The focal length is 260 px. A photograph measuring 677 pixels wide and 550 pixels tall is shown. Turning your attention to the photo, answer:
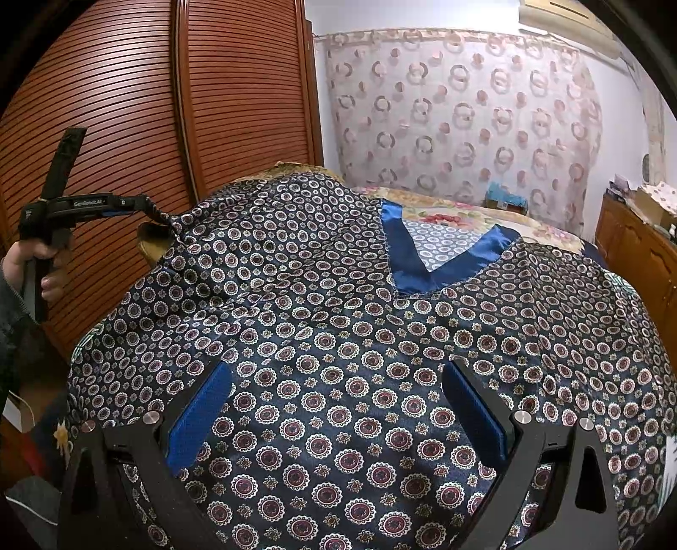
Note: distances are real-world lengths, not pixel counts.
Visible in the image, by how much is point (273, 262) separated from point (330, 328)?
0.129 meters

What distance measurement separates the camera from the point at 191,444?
71 millimetres

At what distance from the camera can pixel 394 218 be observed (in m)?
0.436

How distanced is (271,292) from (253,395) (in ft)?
0.413

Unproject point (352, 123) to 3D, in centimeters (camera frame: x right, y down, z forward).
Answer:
(14.1, -142.8, 194.9)

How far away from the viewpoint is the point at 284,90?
0.961 metres

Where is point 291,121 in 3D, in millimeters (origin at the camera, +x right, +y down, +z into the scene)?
(-213, -810, 1075)

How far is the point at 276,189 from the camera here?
0.364 metres

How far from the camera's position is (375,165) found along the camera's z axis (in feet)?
6.820

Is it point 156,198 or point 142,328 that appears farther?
point 156,198

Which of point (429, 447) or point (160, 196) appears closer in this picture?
point (429, 447)

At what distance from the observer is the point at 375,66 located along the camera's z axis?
1.554 metres

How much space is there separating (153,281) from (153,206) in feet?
0.351

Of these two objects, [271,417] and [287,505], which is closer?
[287,505]

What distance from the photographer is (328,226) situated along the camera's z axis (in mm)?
383

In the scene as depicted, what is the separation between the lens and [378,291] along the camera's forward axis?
27.1 cm

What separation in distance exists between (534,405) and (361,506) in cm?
14.4
